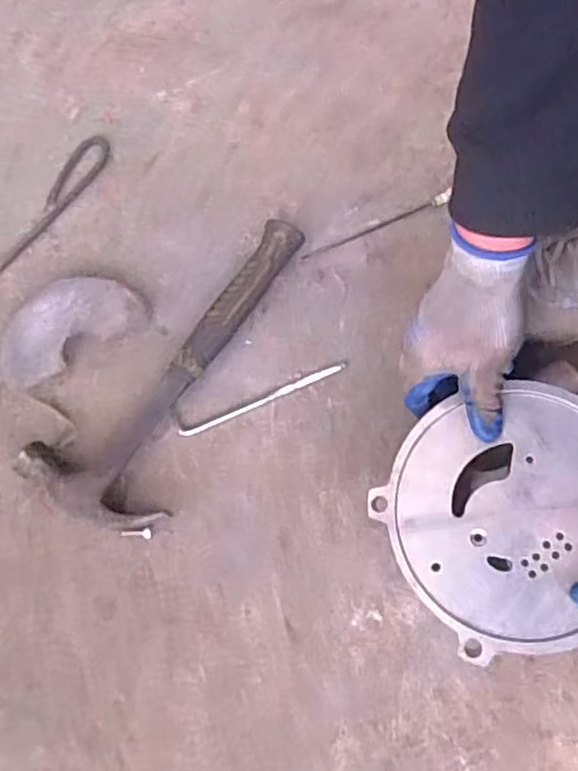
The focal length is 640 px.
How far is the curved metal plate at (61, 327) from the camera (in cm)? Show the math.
Edge pixels: (1, 378), (142, 294)
Physical span parallel to the image plane ≈ 15.2 cm
Span in pixels = √((142 − 1)² + (378 − 294)²) = 164 px
Distance from the camera = focal length × physical span / span in pixels = 640 × 15.2 / 164 = 59.3 cm
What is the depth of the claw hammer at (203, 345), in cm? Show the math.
Edge pixels: (32, 480), (301, 230)
Physical span parallel to the image plane ≈ 33.1 cm
Span in pixels = √((301 − 32)² + (480 − 230)²) = 367 px
Distance from the camera = focal length × physical span / span in pixels = 640 × 33.1 / 367 = 57.7 cm
